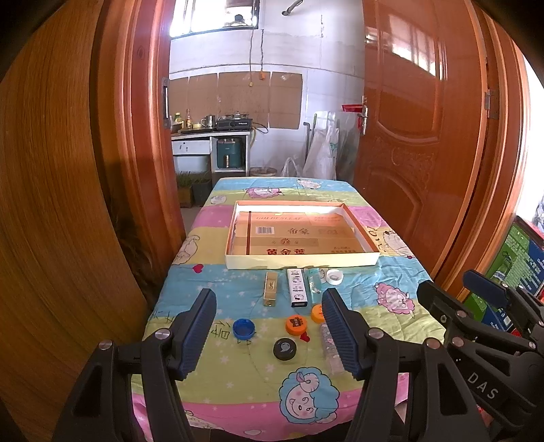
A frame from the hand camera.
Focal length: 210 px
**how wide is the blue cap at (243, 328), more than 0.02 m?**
yes

